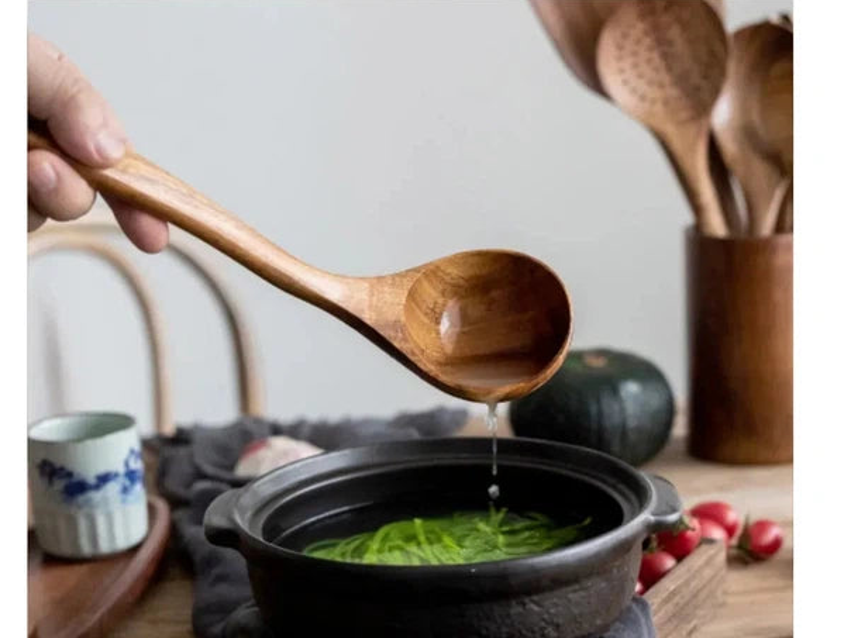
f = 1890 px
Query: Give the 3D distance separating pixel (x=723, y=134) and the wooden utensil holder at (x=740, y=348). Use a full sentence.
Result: The vector from pixel (x=723, y=134) to the wooden utensil holder at (x=740, y=348) has a length of 13.4 cm.
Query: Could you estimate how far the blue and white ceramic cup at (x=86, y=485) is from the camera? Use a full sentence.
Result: The blue and white ceramic cup at (x=86, y=485) is at a depth of 97.8 cm.
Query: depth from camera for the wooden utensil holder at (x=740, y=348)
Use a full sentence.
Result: In camera coordinates, the wooden utensil holder at (x=740, y=348) has a depth of 116.7 cm.
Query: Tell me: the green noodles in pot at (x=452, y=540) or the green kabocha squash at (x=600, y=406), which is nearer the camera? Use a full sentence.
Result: Of the two, the green noodles in pot at (x=452, y=540) and the green kabocha squash at (x=600, y=406), the one nearest the camera is the green noodles in pot.
